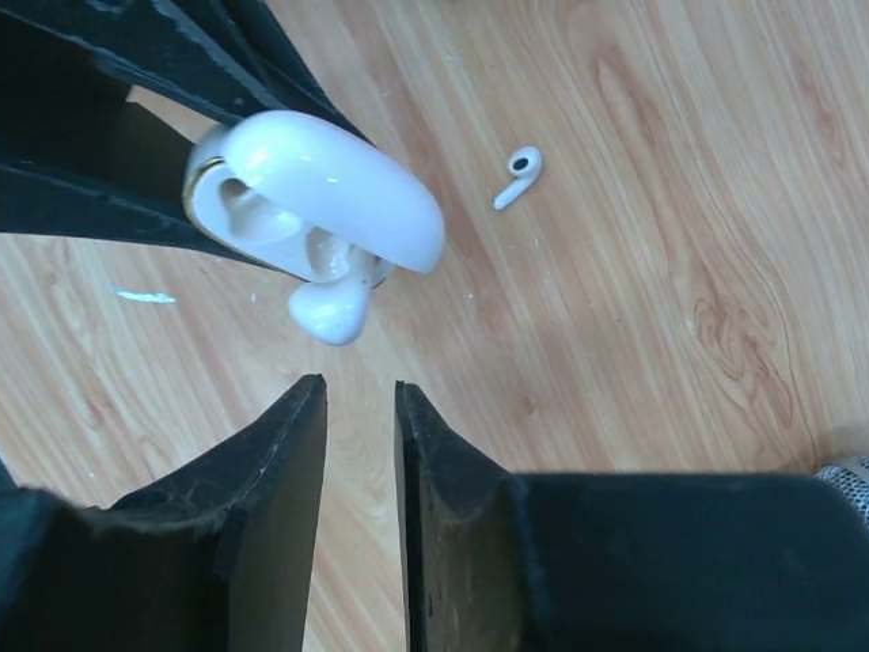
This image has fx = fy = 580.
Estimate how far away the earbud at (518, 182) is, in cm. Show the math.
True size ≈ 2.6 cm
Endpoints: (511, 202), (531, 147)
Size in pixels = √((531 − 511)² + (202 − 147)²) = 59 px
Depth = focal length × true size ÷ size in pixels = 580 × 2.6 ÷ 59 = 25.6 cm
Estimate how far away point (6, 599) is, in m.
0.031
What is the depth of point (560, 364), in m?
0.292
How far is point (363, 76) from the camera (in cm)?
27.1
